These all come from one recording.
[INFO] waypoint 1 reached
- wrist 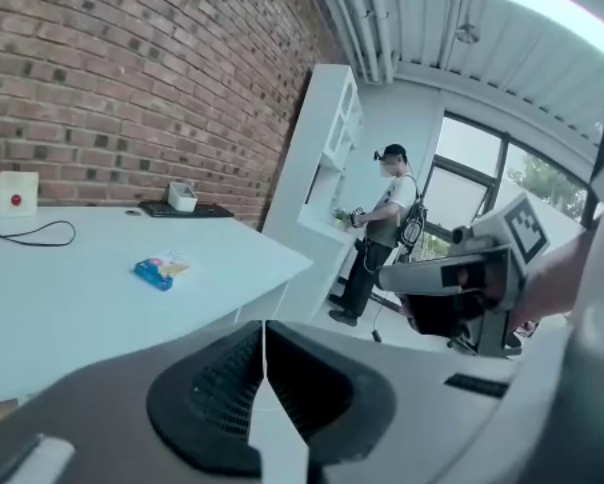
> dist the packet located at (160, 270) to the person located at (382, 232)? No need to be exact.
approx. 152 cm
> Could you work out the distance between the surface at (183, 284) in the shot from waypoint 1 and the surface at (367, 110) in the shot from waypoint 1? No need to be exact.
approx. 268 cm
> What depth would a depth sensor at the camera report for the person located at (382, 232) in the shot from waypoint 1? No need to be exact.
approx. 156 cm
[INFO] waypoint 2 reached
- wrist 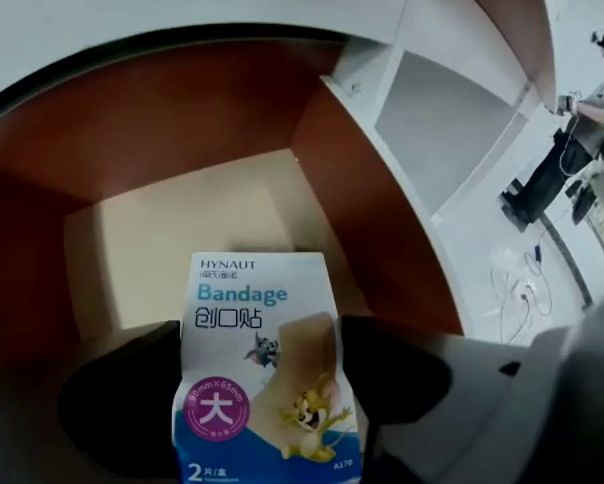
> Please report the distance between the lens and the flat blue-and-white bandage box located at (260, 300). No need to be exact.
approx. 11 cm
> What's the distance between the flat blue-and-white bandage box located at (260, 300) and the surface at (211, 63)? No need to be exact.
approx. 14 cm
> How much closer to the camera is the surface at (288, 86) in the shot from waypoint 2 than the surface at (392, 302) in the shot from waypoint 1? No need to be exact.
229 cm
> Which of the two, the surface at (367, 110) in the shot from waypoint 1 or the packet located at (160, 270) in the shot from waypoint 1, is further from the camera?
the surface at (367, 110) in the shot from waypoint 1
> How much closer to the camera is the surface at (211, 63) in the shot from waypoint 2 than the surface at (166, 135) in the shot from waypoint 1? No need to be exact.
52 cm
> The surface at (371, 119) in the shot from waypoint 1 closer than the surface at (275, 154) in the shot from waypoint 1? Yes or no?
no
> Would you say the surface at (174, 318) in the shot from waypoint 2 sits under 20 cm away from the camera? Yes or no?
yes
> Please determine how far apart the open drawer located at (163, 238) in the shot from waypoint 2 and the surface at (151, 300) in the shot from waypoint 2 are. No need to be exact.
approx. 6 cm
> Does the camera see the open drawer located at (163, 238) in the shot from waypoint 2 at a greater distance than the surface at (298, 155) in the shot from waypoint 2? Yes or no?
no
